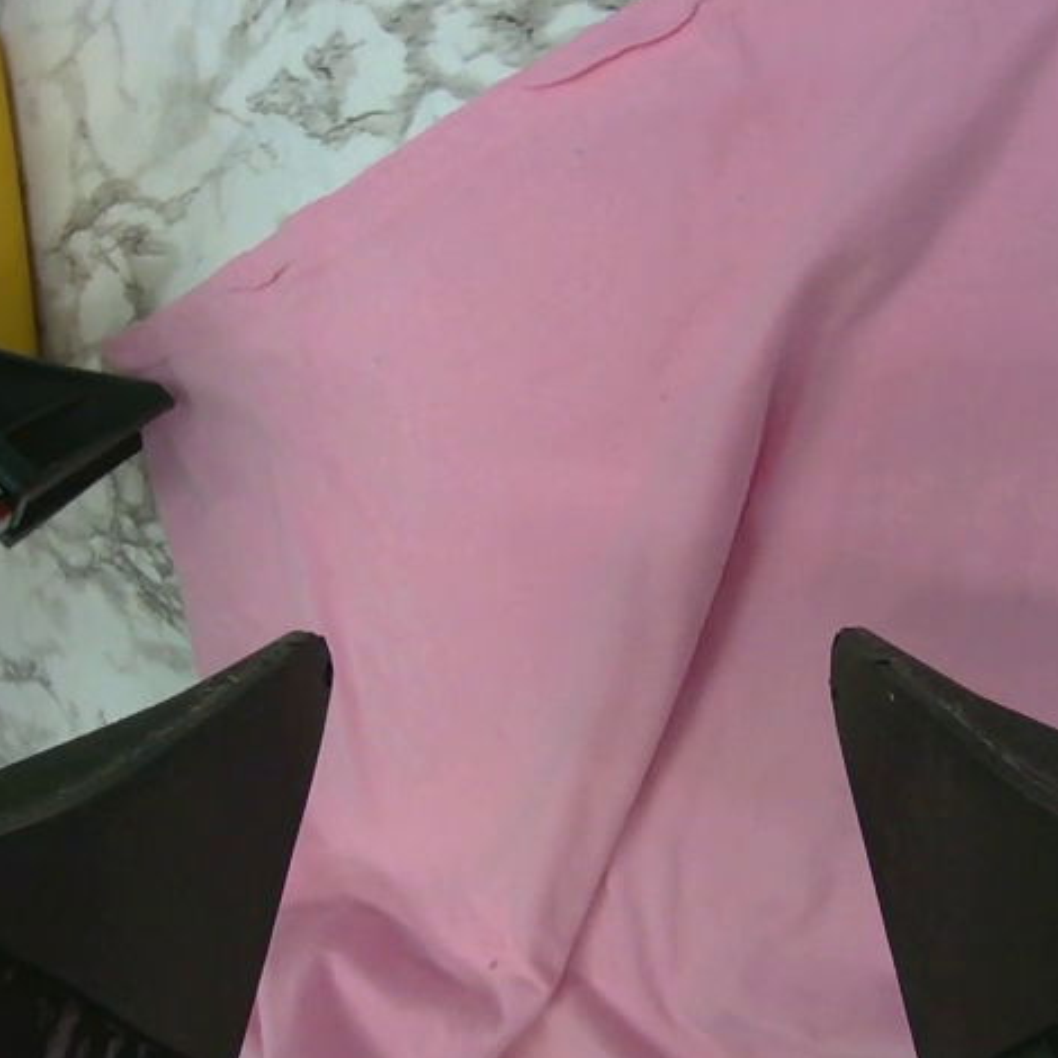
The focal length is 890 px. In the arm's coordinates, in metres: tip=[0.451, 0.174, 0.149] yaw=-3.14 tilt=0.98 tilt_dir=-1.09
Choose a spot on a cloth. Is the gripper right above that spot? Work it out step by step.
Cloth: at (743, 338)
Where the gripper would land: (843, 584)
Error right in the picture: about -0.030 m
Error up in the picture: about 0.072 m
Picture right, in the arm's axes = (cos(yaw), sin(yaw)) = (cos(-3.14), sin(-3.14)) = (-1.000, -0.002)
Picture up, in the arm's axes = (-sin(yaw), cos(yaw)) = (0.002, -1.000)
Move = error right * picture right + error up * picture up = -0.030 * (-1.000, -0.002) + 0.072 * (0.002, -1.000) = (0.030, -0.072) m
Target = tip + move = (0.451, 0.174) + (0.030, -0.072) = (0.481, 0.102) m
Distance to move = sqrt(0.030^2 + (-0.072)^2) = 0.078 m
Lined up (within 0.02 m)? 0.078 >= 0.02, so no
